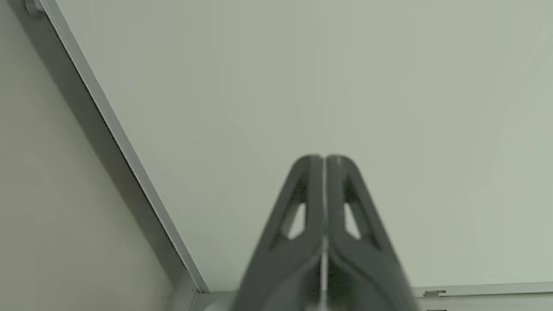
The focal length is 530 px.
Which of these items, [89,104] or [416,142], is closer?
[416,142]

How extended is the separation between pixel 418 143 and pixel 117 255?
0.492 m

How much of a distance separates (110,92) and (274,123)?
8.62 inches

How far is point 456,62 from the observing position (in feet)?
1.903

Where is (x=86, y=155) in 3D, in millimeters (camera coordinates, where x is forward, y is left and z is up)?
(780, 278, 1)

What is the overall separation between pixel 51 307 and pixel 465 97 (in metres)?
0.582

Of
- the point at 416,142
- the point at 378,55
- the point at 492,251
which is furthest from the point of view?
the point at 492,251

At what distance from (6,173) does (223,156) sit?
10.45 inches

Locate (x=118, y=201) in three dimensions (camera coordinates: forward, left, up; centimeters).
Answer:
(84.0, 24.8, -7.2)

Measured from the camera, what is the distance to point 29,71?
68.6 centimetres

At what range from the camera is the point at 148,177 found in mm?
780

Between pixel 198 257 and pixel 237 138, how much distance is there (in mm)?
267

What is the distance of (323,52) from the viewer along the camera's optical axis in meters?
0.602

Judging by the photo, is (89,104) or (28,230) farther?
(89,104)

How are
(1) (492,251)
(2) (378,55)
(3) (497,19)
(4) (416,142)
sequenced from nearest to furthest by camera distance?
(3) (497,19)
(2) (378,55)
(4) (416,142)
(1) (492,251)

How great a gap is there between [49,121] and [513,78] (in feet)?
1.949

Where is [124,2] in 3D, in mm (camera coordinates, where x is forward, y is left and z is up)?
(609, 175, 178)

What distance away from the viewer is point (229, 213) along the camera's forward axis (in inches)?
31.35

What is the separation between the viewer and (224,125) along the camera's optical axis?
2.279 feet

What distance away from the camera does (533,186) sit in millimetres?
669

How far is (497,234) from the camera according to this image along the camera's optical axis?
73.3cm

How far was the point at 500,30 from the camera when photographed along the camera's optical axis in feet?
1.790
